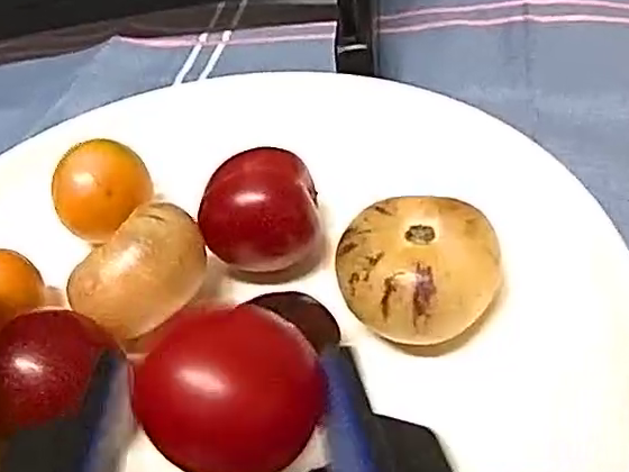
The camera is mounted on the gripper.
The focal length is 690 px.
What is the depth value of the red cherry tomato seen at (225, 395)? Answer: 10.2 centimetres
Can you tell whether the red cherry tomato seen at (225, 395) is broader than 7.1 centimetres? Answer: No
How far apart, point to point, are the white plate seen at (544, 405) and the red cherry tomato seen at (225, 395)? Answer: 9.5 centimetres
